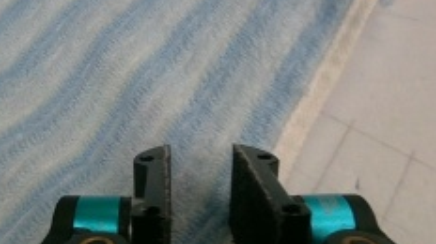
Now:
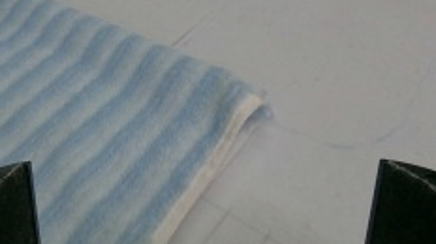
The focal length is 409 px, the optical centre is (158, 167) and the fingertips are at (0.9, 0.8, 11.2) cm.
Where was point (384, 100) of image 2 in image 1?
out of view
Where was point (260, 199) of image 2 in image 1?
[394, 108]
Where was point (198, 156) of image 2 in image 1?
[310, 50]
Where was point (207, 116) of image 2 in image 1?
out of view
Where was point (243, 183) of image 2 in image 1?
[363, 86]
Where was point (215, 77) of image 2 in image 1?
out of view
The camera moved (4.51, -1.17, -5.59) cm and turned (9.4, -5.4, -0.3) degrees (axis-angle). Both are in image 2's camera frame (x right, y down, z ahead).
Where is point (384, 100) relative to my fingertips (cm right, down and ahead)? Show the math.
Match in image 1: out of view, so can't triangulate
Estimated depth ≈ 21.7 cm
Right of the camera = (x - centre x) × depth / focal length = (384 - 158) × 21.7 / 409 = 12.0 cm
Down from the camera = (y - centre y) × depth / focal length = (100 - 167) × 21.7 / 409 = -3.6 cm
Offset = (right, down, depth) - fingertips = (12.0, -3.6, 21.7) - (0.9, 0.8, 11.2) = (11.1, -4.4, 10.5) cm
Between the fingers? no
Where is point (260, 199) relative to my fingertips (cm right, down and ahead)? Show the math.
Match in image 1: (394, 108)
Lens distortion: small
With the camera's turn undone = (394, 108) rotated by (-9.4, 5.4, 0.3) degrees = (446, 175)
Parallax in x = 446 - 260 = 186 px
Pixels from centre = 446 - 158 = 288 px
Depth = (focal length × move right - pixels from centre × move ahead) / parallax = (409 × 4.51 - 288 × (-5.59)) / 186 = (1844.59 - (-1609.92)) / 186 = 3454.51 / 186 = 18.6 cm
Right of the camera = (x - centre x) × depth / focal length = (260 - 158) × 18.6 / 409 = 4.6 cm
Down from the camera = (y - centre y) × depth / focal length = (199 - 167) × 18.6 / 409 = 1.5 cm
Offset = (right, down, depth) - fingertips = (4.6, 1.5, 18.6) - (0.9, 0.8, 11.2) = (3.7, 0.7, 7.4) cm
Between the fingers? no
